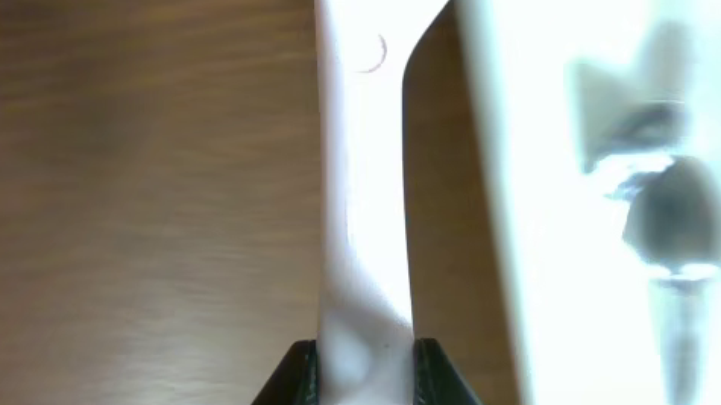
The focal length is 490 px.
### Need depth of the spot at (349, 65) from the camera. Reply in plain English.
Estimated at 3.2 inches.

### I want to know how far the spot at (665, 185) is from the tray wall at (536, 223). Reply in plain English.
About 1.8 inches.

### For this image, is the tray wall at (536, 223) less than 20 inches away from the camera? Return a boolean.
True

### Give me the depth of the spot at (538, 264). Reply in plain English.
7.2 inches from the camera.

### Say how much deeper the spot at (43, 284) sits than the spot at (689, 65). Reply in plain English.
Roughly 1.0 inches.

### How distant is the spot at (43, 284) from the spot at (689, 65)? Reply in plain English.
roughly 9.2 inches

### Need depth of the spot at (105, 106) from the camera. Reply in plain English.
It's 6.2 inches away.

